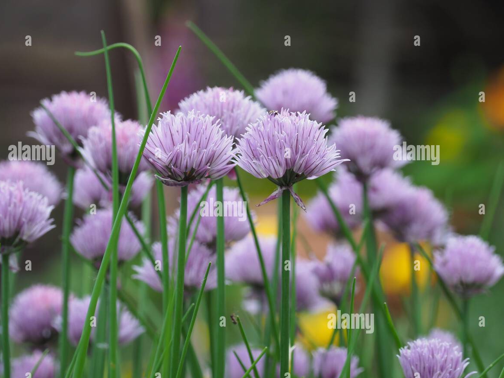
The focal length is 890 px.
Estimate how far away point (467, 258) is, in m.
0.372
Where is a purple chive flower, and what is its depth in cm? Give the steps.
Pixel: (286, 151)
Edges: (238, 147), (347, 160)
Size in the image = sqrt((347 - 238)**2 + (160 - 147)**2) = 110 px
Real size ~ 3.5 cm
Distance = focal length * real size / size in the image = 890 * 3.5 / 110 = 28.3 cm
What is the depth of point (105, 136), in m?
0.336
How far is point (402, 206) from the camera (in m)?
0.441
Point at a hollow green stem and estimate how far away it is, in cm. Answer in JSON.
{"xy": [65, 273], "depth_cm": 38.0}
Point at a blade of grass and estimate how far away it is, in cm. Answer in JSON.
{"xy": [114, 255], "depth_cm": 31.5}
